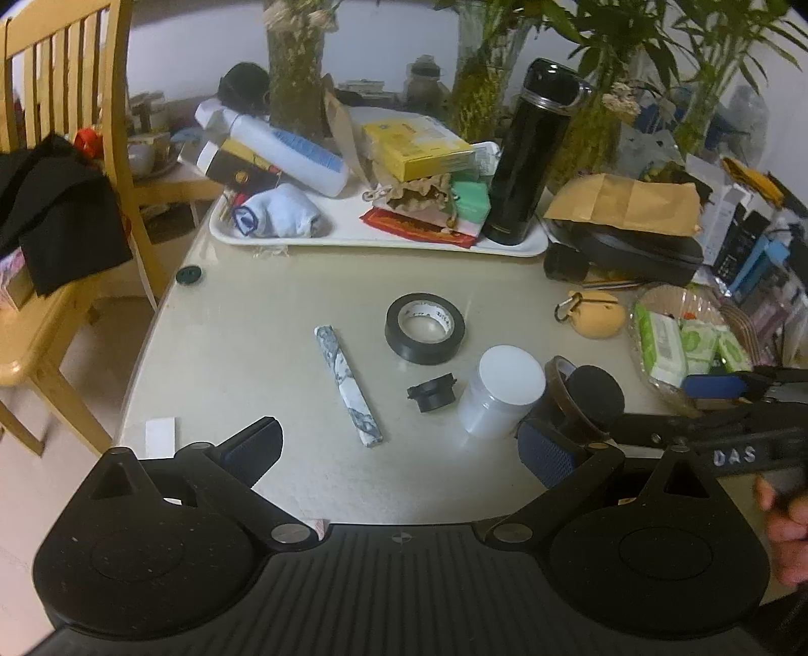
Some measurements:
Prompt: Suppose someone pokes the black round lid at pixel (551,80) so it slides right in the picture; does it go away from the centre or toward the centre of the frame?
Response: Away from the centre

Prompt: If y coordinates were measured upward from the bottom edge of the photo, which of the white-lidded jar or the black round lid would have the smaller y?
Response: The white-lidded jar

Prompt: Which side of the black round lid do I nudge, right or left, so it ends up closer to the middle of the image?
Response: Right

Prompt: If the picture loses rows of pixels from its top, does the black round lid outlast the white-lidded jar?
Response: No

